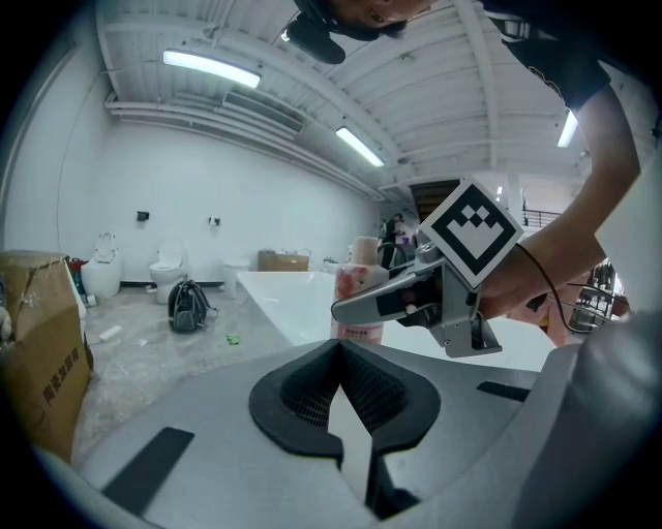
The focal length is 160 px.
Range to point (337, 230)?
396 cm

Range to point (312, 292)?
130 cm

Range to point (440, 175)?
269 cm

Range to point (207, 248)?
209 cm

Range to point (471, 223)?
11 cm

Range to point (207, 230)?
205 cm

